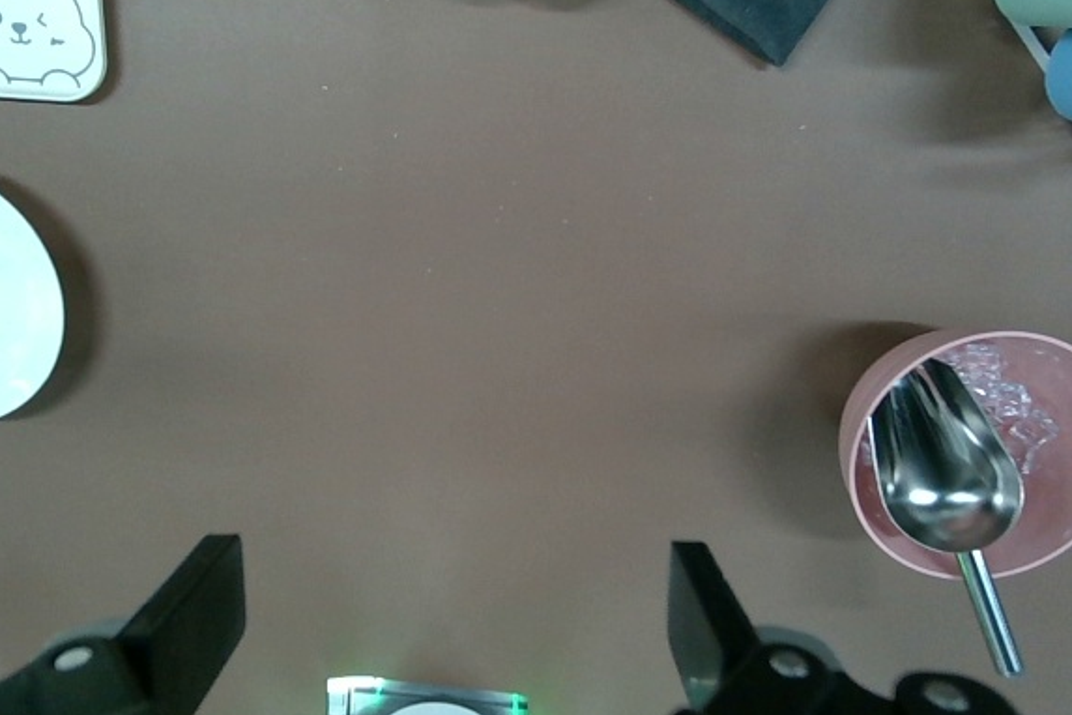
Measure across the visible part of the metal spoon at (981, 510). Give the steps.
Real span ≈ 8.3 cm
Endpoints: (928, 548), (1022, 483)
Span in the image = √((1022 - 928)² + (548 - 483)²) = 114 px
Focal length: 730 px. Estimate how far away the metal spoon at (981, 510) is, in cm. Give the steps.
Distance = focal length · real span / span in the image = 730 · 8.3 / 114 = 53.1 cm
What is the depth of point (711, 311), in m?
0.60
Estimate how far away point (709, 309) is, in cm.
60.0
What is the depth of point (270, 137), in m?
0.58
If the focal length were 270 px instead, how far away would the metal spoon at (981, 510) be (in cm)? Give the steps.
Distance = focal length · real span / span in the image = 270 · 8.3 / 114 = 19.7 cm
